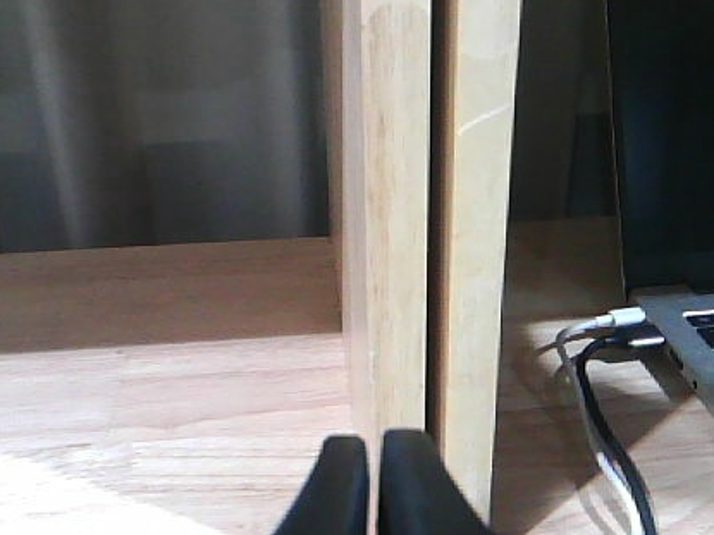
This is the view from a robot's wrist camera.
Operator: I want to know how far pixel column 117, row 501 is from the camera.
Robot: Pixel column 117, row 501 has a depth from the camera of 33.4 centimetres.
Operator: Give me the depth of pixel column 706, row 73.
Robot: The distance between the lens and pixel column 706, row 73 is 44.8 centimetres.
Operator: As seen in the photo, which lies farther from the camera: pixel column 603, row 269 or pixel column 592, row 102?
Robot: Looking at pixel column 603, row 269 and pixel column 592, row 102, the one further back is pixel column 592, row 102.
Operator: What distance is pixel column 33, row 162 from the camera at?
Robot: The z-distance from the camera to pixel column 33, row 162 is 61.0 centimetres.
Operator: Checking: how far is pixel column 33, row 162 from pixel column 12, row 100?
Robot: distance from pixel column 33, row 162 to pixel column 12, row 100 is roughly 4.5 centimetres
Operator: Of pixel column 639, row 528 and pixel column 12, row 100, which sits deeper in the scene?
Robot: In terms of distance to the camera, between pixel column 639, row 528 and pixel column 12, row 100 the larger belongs to pixel column 12, row 100.
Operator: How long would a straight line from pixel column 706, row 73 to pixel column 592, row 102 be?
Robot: The segment joining pixel column 706, row 73 and pixel column 592, row 102 has a length of 15.9 centimetres.
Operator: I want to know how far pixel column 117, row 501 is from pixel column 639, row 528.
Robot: In the real scene, pixel column 117, row 501 and pixel column 639, row 528 are separated by 19.8 centimetres, point to point.
